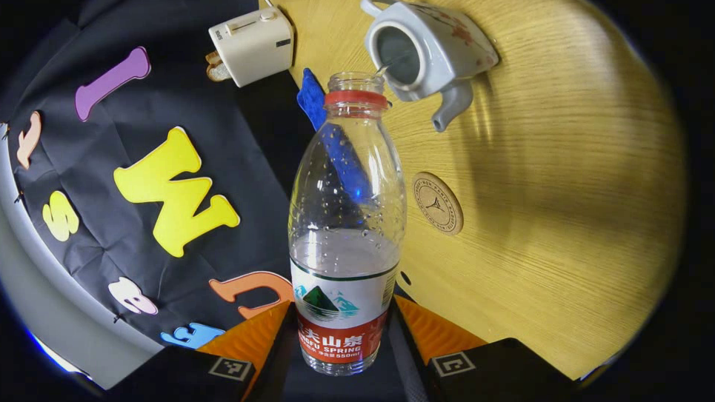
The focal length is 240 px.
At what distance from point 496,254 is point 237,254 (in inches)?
24.51

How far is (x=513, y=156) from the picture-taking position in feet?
0.523

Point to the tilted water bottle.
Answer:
(346, 229)

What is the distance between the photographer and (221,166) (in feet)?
1.698

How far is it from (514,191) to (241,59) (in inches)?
17.97

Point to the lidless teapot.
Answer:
(427, 52)

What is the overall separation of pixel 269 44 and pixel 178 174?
0.428m

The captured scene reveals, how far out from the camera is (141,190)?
17.82 inches

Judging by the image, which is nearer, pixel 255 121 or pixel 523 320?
pixel 523 320

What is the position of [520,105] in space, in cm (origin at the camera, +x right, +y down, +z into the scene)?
(11.6, -7.7, 12.5)

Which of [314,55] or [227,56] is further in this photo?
[314,55]

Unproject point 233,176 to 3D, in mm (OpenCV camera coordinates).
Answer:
(-311, -71, 532)

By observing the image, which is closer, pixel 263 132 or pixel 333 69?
pixel 333 69

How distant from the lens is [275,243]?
611mm

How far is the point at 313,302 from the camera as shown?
0.100 metres

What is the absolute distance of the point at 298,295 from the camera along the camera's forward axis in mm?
107

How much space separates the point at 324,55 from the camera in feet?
1.097

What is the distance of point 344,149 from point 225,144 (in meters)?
0.541

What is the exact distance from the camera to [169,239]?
512 millimetres
